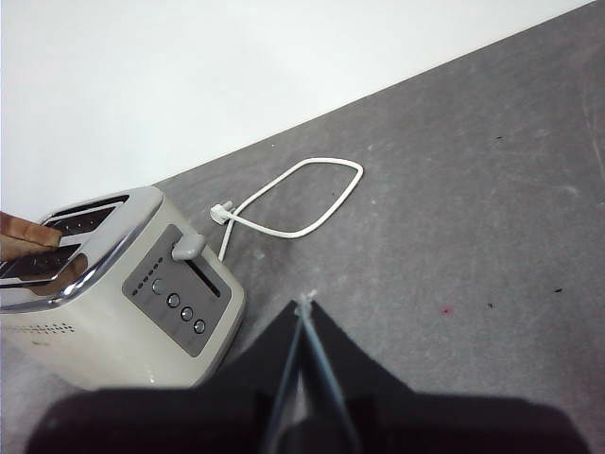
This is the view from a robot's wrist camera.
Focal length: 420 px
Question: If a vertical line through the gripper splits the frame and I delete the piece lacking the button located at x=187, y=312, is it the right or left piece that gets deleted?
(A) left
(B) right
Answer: B

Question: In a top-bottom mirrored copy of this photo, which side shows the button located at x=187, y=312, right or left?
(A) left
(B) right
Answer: A

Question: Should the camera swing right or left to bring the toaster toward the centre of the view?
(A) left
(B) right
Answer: A

